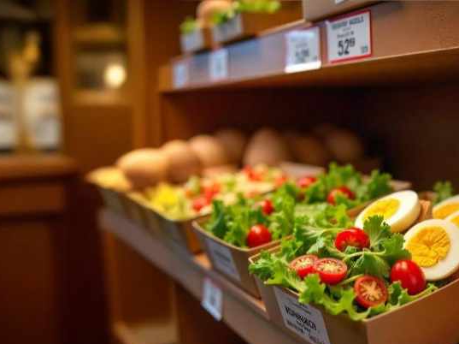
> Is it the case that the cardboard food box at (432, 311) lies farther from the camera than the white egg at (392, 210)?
No.
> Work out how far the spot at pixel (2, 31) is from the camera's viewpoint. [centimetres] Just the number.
223.7
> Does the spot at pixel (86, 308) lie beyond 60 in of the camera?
Yes.
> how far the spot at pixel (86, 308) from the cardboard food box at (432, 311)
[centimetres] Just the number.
148.4
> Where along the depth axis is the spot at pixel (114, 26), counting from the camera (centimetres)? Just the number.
266.3
